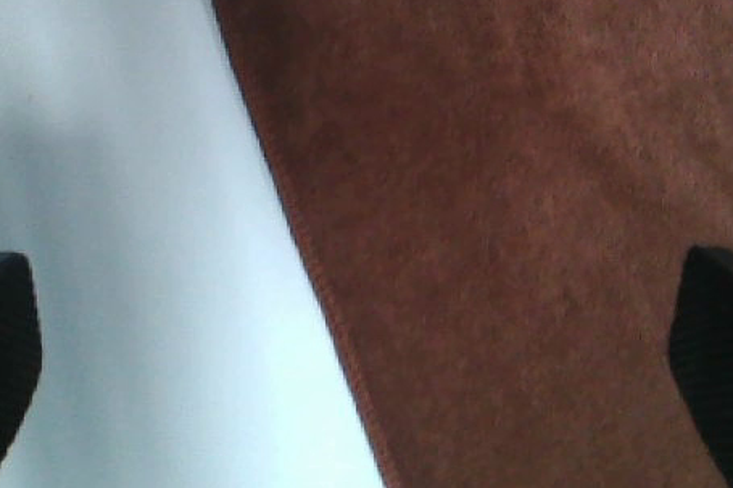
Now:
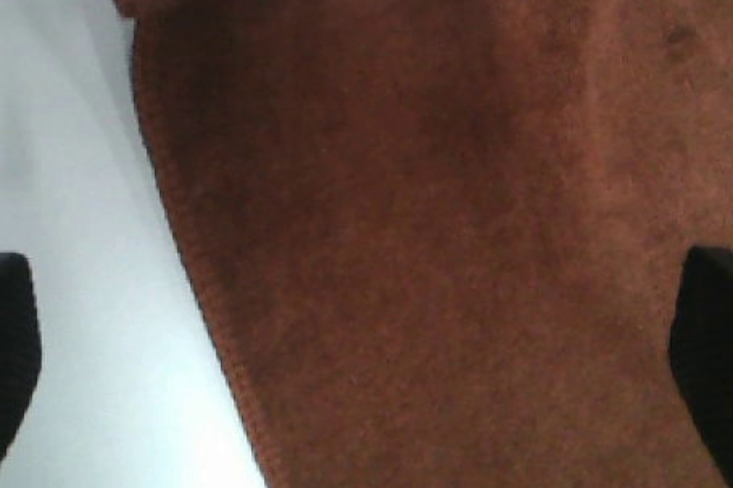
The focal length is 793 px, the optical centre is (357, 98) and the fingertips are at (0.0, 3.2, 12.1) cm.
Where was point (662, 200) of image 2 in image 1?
[637, 49]
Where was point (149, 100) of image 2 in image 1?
out of view
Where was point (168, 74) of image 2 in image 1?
out of view
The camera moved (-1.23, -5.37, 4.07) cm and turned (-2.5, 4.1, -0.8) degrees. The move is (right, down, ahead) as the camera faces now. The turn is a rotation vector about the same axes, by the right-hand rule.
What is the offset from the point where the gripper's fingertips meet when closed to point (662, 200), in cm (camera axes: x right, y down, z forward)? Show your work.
In image 1: (637, 49)
Lens distortion: small
Without the rotation = (637, 49) rotated by (2.5, -4.1, 0.8) degrees = (576, 19)
Disparity in y = 19 - 200 = -181 px
Pixels from centre = 19 - 98 = -79 px
Depth = (focal length * move down - pixels from centre * move ahead) / disparity = (793 * (-5.37) - (-79) * 4.07) / (-181) = (-4258.41 - (-321.53)) / (-181) = -3936.88 / (-181) = 21.8 cm
Right of the camera = (x - centre x) * depth / focal length = (662 - 357) * 21.8 / 793 = 8.4 cm
Down from the camera = (y - centre y) * depth / focal length = (200 - 98) * 21.8 / 793 = 2.8 cm
From the fingertips = (right, down, depth) - fingertips = (8.4, 2.8, 21.8) - (0.0, 3.2, 12.1) = (8.4, -0.4, 9.7) cm
Would the fingertips close on that exact spot? no
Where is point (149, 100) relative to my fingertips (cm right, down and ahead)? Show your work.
In image 1: out of view, so can't triangulate
Depth by eye ~ 16.6 cm
Right of the camera = (x - centre x) * depth / focal length = (149 - 357) * 16.6 / 793 = -4.4 cm
Down from the camera = (y - centre y) * depth / focal length = (100 - 98) * 16.6 / 793 = 0.0 cm
From the fingertips = (right, down, depth) - fingertips = (-4.4, 0.0, 16.6) - (0.0, 3.2, 12.1) = (-4.4, -3.2, 4.5) cm
Would the fingertips close on that exact spot? no
